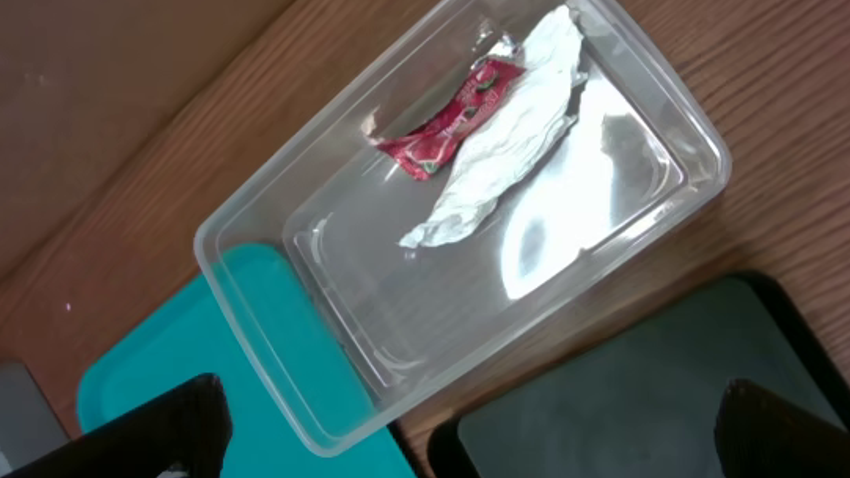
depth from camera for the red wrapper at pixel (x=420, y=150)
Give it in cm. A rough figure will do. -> 39 cm
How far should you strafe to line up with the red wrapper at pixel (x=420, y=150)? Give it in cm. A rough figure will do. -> left by 4 cm
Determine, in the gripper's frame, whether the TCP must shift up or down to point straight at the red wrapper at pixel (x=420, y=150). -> down
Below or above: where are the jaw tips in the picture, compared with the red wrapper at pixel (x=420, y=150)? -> below
